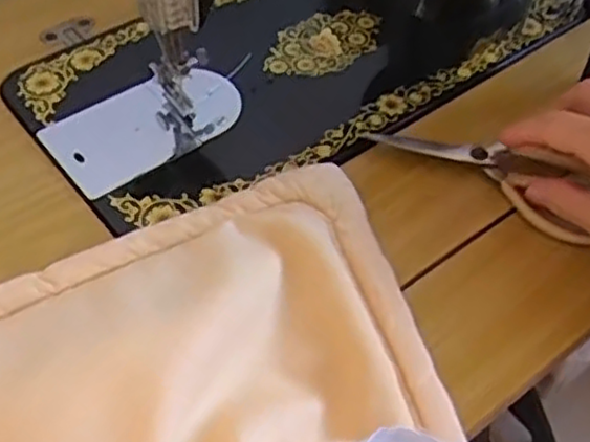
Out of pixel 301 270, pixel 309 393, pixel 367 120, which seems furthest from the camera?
pixel 367 120

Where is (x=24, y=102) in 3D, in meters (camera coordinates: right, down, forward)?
(-0.161, -0.070, 0.458)

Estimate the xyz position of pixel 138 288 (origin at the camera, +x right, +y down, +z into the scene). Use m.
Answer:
(-0.070, 0.031, 0.336)

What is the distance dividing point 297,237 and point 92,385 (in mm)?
131

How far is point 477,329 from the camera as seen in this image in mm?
369

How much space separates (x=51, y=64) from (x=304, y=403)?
28.5 centimetres

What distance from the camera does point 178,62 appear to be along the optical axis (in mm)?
437

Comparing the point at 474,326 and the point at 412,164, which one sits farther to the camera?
the point at 412,164

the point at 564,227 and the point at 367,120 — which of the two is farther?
the point at 367,120

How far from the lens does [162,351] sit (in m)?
0.30

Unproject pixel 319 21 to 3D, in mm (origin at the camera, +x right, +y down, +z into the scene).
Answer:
(17, -134, 519)

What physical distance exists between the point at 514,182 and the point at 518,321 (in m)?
0.09

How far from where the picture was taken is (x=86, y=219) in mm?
405

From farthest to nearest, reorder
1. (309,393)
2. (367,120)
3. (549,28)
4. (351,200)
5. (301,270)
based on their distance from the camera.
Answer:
(549,28) > (367,120) > (351,200) > (301,270) > (309,393)

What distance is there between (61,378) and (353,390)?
0.13 meters

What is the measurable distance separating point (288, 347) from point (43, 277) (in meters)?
0.13

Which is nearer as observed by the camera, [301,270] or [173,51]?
[301,270]

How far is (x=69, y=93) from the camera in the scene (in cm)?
46.7

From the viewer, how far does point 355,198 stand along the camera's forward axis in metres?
0.40

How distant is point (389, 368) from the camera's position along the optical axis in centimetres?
33.6

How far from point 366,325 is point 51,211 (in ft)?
0.60

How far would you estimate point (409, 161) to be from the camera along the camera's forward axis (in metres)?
0.43

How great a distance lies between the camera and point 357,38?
51.2 cm
